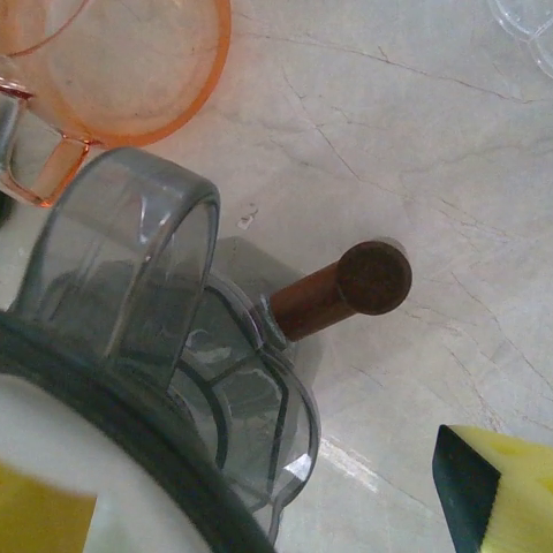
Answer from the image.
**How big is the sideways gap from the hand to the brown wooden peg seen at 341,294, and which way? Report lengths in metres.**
0.019 metres to the right

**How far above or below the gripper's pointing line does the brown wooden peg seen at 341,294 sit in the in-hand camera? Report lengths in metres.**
0.017 metres up

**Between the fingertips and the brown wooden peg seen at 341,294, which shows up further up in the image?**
the brown wooden peg seen at 341,294

